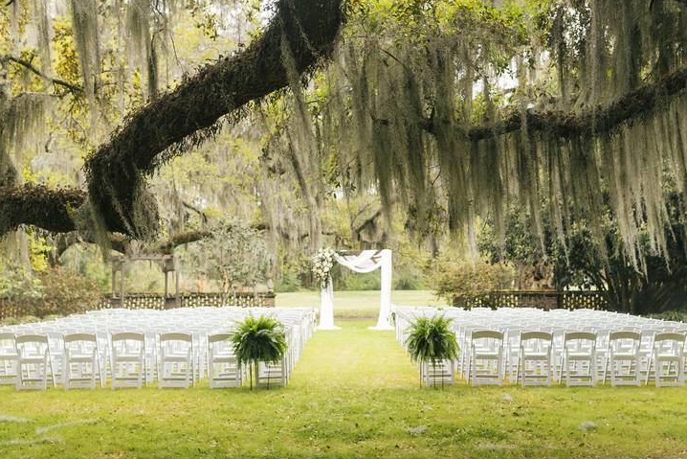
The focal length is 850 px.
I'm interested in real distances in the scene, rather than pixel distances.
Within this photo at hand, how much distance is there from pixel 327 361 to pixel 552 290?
11.7 m

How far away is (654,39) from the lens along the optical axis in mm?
6861

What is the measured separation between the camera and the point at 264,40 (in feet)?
17.4

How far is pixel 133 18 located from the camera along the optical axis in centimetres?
762

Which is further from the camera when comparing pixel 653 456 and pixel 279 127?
pixel 279 127

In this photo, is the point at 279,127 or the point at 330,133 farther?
the point at 279,127

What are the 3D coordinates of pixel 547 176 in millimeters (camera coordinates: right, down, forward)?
(1794, -462, 7431)

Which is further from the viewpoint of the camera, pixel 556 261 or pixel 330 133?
pixel 556 261

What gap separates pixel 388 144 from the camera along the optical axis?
277 inches

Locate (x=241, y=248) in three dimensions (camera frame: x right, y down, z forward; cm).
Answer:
(-312, 58, 2618)

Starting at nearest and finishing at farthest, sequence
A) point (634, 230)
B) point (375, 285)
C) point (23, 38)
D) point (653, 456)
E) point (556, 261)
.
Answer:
point (653, 456) < point (634, 230) < point (23, 38) < point (556, 261) < point (375, 285)

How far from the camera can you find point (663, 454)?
22.7 feet

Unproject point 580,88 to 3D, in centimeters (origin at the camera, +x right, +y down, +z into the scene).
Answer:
(204, -121, 725)

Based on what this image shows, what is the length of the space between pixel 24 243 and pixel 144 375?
2.30 metres

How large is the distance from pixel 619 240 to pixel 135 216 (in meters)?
15.2

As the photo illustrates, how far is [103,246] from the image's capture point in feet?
21.0

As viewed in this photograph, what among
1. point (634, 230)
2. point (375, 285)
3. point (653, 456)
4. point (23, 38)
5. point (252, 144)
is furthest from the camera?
point (375, 285)

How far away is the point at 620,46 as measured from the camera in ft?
21.6

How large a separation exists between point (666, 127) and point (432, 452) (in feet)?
10.8

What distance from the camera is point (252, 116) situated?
41.8 ft

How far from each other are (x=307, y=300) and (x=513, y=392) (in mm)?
32240

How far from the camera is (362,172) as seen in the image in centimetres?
731

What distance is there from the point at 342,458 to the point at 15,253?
5090mm
